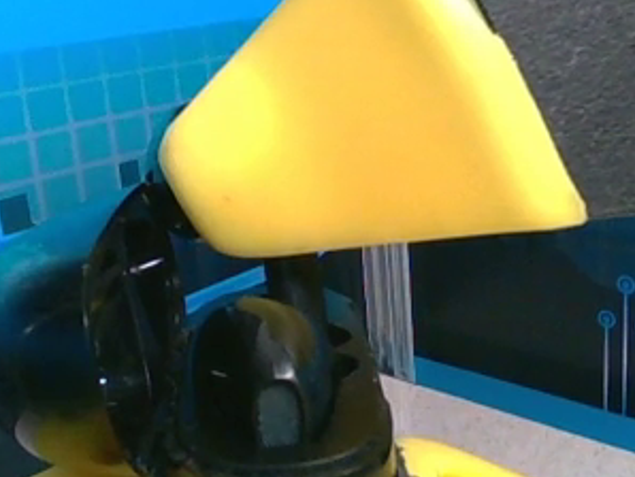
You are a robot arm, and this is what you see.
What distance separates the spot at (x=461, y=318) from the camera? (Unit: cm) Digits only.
94.2
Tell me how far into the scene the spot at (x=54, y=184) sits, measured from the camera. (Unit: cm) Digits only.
66.2
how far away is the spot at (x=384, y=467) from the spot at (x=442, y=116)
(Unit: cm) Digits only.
3.1
